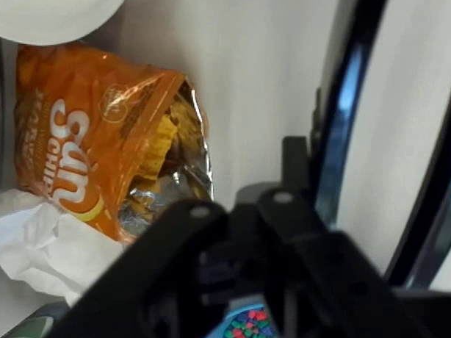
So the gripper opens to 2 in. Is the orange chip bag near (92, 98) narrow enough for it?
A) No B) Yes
A
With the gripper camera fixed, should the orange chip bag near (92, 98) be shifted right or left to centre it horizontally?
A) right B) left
A
